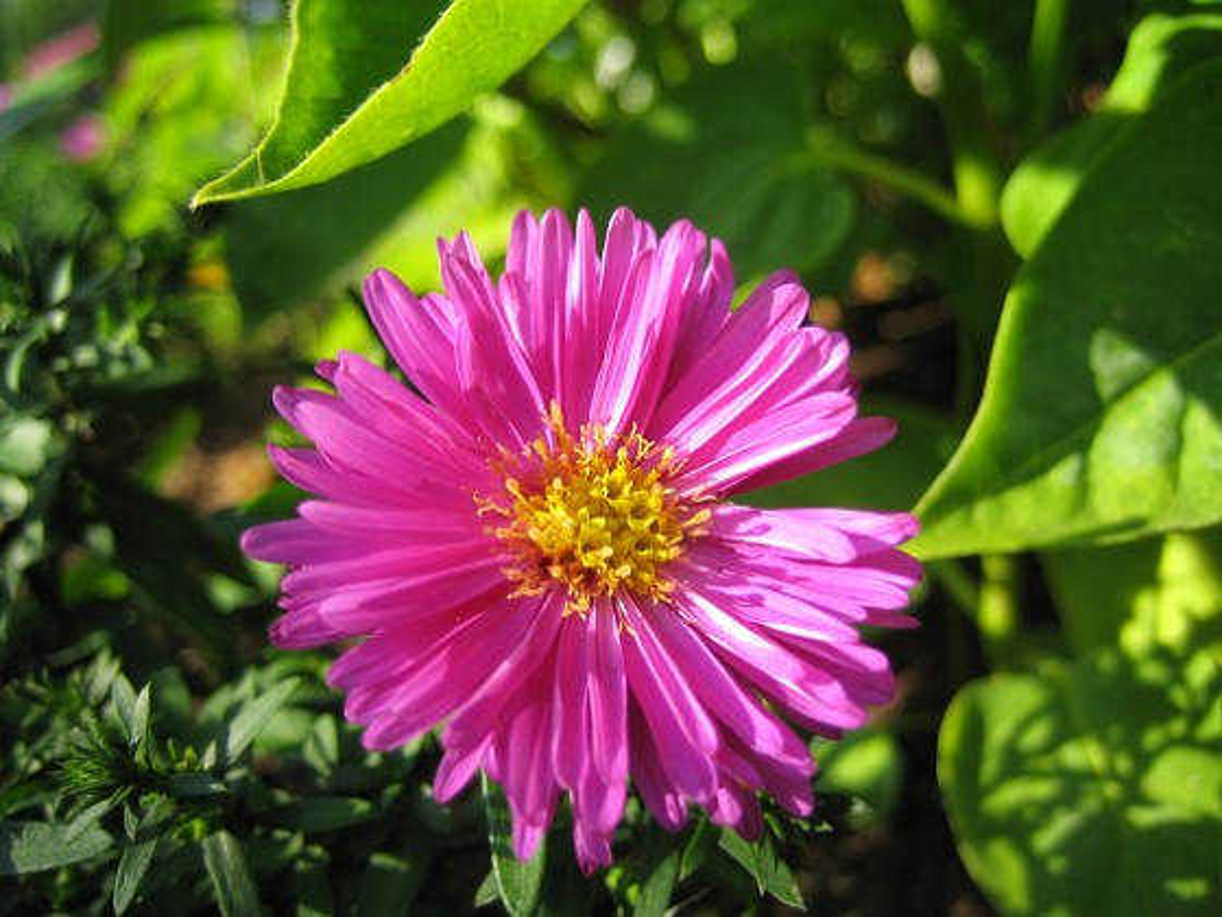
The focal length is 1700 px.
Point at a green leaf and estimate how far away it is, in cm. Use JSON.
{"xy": [736, 180], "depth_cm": 14.5}
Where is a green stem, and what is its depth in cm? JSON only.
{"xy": [887, 175], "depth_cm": 14.4}
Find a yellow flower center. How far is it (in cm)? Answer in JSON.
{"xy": [592, 516], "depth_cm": 11.4}
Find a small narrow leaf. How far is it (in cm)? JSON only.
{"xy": [324, 813], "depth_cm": 11.2}
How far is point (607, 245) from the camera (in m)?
0.107
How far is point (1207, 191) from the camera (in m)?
0.118
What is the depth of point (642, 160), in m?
0.146
